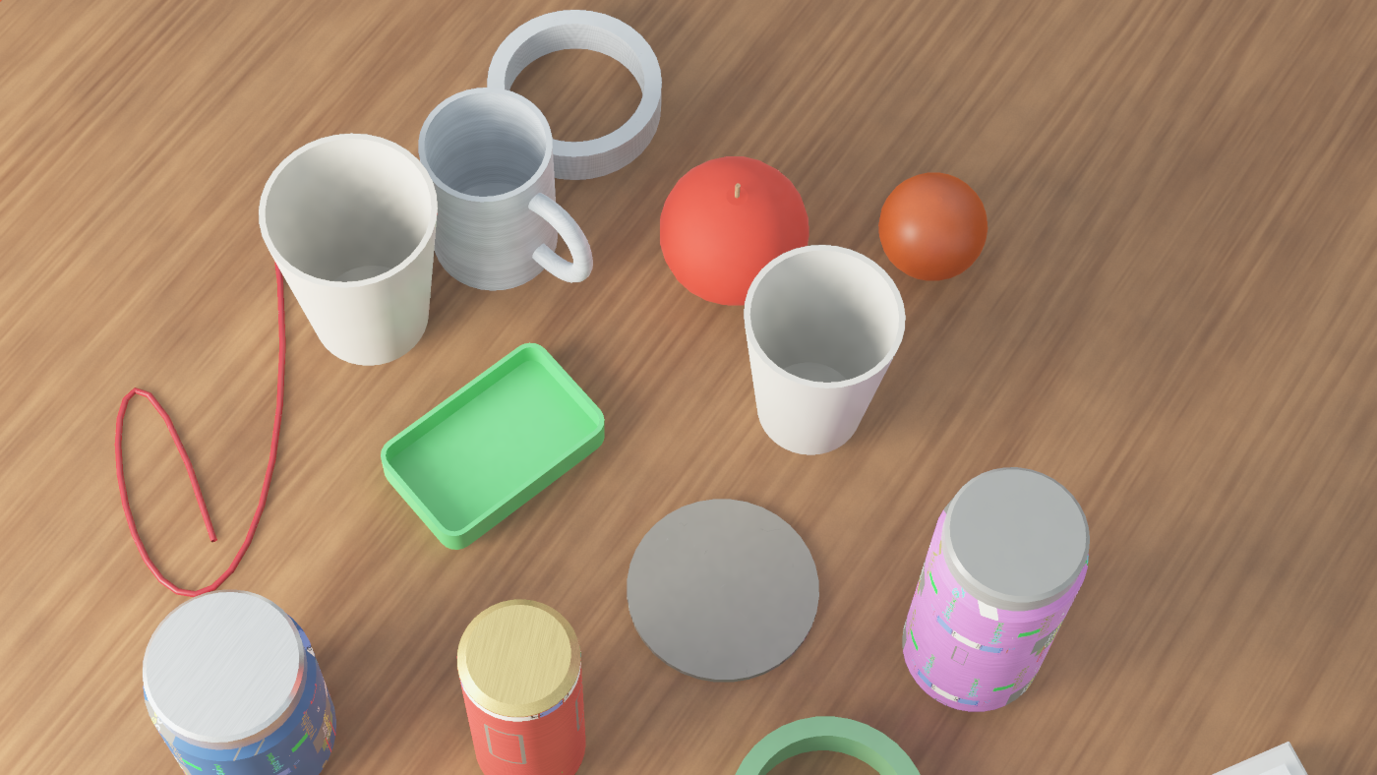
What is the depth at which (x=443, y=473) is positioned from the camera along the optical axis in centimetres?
115.1

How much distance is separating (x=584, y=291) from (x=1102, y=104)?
30.9cm

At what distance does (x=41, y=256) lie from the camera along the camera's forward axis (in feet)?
3.948

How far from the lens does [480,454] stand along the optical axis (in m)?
1.156

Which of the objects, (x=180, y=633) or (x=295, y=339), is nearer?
(x=180, y=633)

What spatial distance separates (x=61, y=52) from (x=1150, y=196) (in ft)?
1.981

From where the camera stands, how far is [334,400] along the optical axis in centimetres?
117.1

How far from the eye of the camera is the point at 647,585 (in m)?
1.127

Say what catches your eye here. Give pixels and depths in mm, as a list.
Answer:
- coaster (722, 590): 1126 mm
- jar (238, 688): 995 mm

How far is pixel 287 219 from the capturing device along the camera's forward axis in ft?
3.697

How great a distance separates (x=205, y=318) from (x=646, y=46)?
10.99 inches

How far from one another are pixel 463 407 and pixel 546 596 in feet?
0.364

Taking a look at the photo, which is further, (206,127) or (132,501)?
(206,127)

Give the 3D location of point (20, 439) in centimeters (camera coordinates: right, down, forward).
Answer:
(-34.0, 2.6, 115.7)

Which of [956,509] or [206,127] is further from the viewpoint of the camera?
[206,127]

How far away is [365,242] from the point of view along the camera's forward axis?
118.3cm

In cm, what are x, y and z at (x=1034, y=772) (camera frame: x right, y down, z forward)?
(16.6, 18.5, 109.4)

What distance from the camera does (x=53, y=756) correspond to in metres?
1.086
